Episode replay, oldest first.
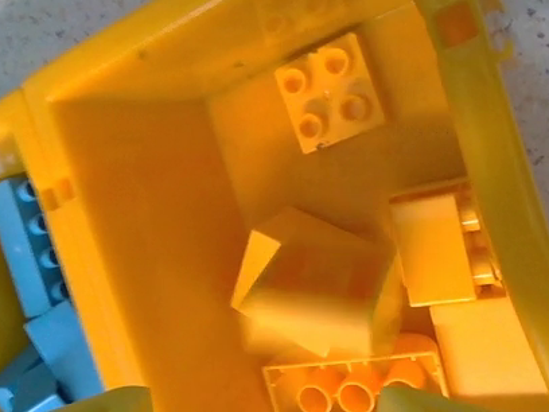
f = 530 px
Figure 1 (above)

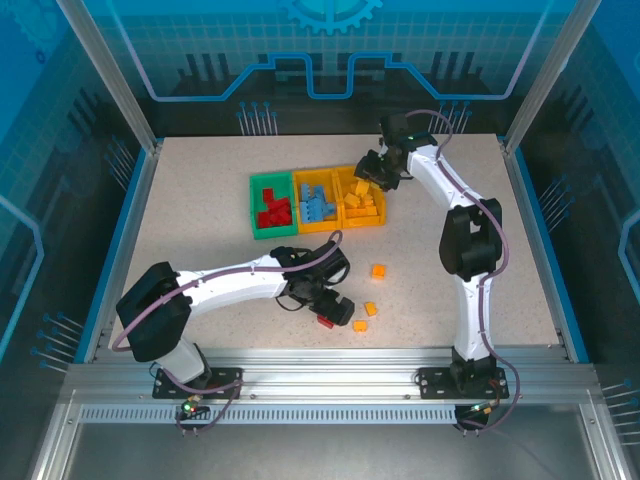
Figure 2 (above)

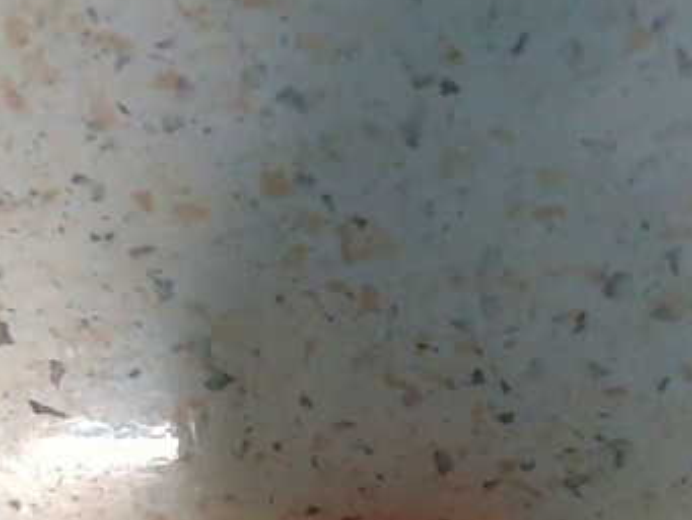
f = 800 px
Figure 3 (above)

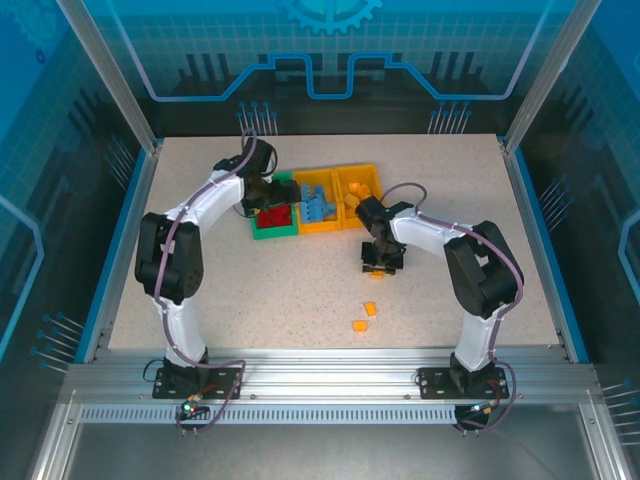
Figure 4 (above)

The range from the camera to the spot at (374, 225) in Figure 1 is 18.8 centimetres.
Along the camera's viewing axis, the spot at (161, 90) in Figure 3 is 7.6 centimetres out.
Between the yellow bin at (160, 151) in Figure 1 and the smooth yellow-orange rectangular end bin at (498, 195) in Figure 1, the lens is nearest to the smooth yellow-orange rectangular end bin.
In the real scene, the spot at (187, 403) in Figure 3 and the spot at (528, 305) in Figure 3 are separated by 3.9 centimetres, point to point.
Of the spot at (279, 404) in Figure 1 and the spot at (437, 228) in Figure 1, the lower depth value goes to the spot at (437, 228) in Figure 1.
